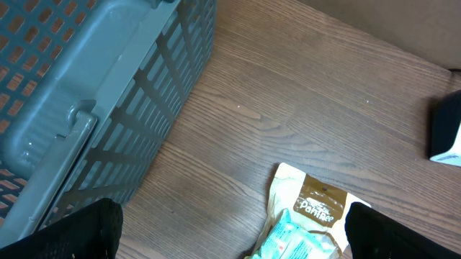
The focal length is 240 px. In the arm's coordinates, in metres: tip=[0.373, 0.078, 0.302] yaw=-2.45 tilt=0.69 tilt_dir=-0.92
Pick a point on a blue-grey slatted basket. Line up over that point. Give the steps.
Blue-grey slatted basket: at (104, 58)
Where the gripper would land: (223, 191)
Offset right in the image ≈ -0.220 m
Offset up in the image ≈ 0.230 m
Image right, in the arm's axes = (cos(yaw), sin(yaw)) = (cos(-2.45), sin(-2.45)) = (-0.770, -0.638)
Image up, in the arm's axes = (-sin(yaw), cos(yaw)) = (0.638, -0.770)
Move = offset right × image right + offset up × image up = -0.220 × (-0.770, -0.638) + 0.230 × (0.638, -0.770) = (0.316, -0.037) m
Target = tip + move = (0.373, 0.078) + (0.316, -0.037) = (0.689, 0.041) m
Length of the move = √(0.316² + (-0.037)²) = 0.318 m
Lined up before moving (within 0.02 m)? 0.318 ≥ 0.02, so no
